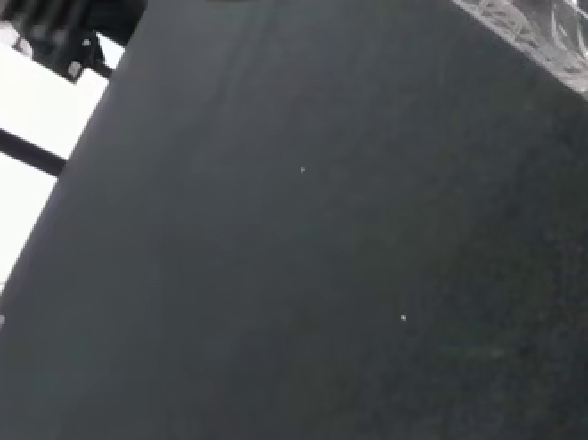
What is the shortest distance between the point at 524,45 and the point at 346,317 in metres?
0.08

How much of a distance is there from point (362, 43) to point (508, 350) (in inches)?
5.96

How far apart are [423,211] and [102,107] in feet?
1.40

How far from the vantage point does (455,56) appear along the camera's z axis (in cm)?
24.8

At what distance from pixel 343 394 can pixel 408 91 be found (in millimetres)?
83

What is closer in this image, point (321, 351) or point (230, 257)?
point (321, 351)

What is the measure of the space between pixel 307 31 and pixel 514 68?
0.15 meters

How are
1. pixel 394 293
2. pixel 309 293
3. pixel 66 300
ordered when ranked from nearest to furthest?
pixel 394 293 → pixel 309 293 → pixel 66 300

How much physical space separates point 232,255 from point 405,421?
12.8cm

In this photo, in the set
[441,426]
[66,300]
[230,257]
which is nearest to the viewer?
[441,426]

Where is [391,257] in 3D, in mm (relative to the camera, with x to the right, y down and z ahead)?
(20, 8, 223)

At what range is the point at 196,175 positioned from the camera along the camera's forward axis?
380 millimetres

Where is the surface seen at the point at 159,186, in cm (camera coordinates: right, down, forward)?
(-5.2, -1.3, 41.9)

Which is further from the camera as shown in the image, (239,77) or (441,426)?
(239,77)

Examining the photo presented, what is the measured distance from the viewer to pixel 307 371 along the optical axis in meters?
0.23

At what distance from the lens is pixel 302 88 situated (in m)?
0.33

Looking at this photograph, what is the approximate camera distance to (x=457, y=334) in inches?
7.39

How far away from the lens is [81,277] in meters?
0.45

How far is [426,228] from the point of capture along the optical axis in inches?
8.54

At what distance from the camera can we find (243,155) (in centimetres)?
34.6

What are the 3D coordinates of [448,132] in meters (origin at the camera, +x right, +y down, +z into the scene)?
(0.033, -0.019, 0.231)

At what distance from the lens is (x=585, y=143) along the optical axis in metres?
0.18

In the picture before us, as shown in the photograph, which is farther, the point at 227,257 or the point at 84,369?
the point at 84,369
